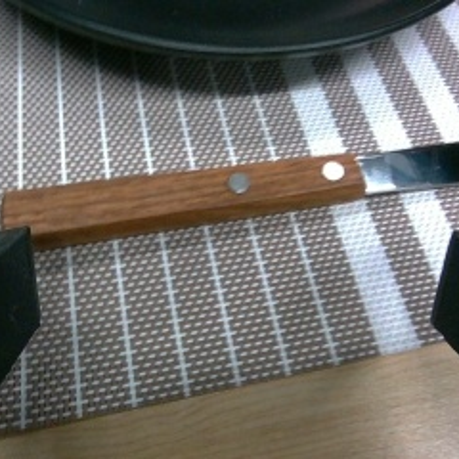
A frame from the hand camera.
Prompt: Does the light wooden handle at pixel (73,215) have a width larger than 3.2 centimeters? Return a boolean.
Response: false

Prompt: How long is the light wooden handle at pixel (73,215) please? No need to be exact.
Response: 10 centimeters

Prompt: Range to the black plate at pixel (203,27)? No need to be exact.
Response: 12 centimeters

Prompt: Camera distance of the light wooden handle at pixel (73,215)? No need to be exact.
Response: 10 centimeters

